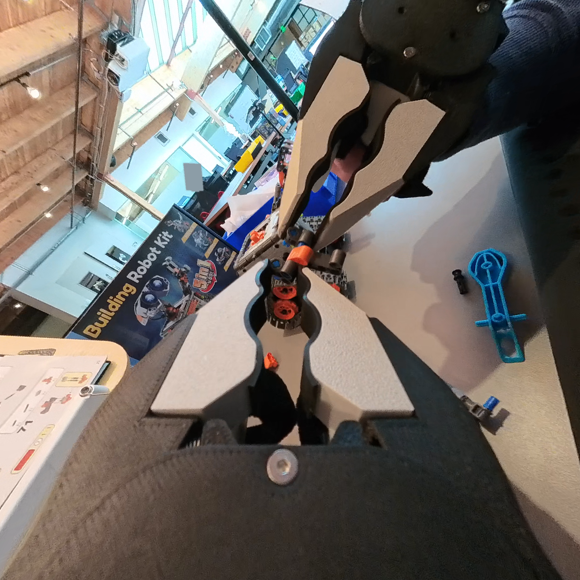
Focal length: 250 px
The point at column 91, row 404 lies at roughly 253 mm from the camera.
The picture puts the point at column 327, row 159 at a depth of 140 mm.
In this image, the depth of the point at column 546, row 89 is roughly 191 mm.
